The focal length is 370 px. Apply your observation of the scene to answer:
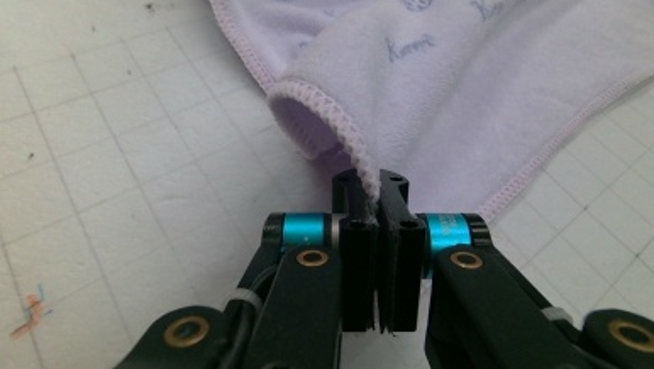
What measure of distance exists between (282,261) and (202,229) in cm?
5.8

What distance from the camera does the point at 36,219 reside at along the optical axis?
0.370ft

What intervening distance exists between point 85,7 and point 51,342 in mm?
144

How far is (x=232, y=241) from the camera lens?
118 mm

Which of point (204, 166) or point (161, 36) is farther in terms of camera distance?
point (161, 36)

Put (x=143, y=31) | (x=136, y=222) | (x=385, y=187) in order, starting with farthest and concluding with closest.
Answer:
(x=143, y=31)
(x=136, y=222)
(x=385, y=187)

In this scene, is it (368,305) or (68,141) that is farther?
(68,141)

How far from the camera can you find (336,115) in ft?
0.311

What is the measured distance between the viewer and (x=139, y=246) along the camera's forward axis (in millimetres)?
113

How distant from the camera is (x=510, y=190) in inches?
5.46

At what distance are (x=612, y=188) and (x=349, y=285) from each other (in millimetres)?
139

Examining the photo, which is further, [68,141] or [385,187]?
[68,141]

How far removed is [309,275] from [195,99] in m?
0.106

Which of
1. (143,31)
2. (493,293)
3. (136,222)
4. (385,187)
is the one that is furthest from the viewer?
(143,31)

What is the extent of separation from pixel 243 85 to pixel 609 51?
197 mm

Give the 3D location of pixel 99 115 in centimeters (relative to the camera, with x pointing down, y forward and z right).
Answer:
(-2.5, 13.6, -8.4)

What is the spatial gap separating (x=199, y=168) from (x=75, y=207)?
39 millimetres

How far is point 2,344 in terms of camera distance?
95mm

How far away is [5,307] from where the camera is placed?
0.326 ft

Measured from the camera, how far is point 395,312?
0.259 feet

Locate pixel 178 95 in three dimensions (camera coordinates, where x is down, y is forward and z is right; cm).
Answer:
(-3.5, 14.6, -5.9)

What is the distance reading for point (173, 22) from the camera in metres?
0.168

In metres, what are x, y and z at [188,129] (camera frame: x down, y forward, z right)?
(-0.021, 0.138, -0.052)
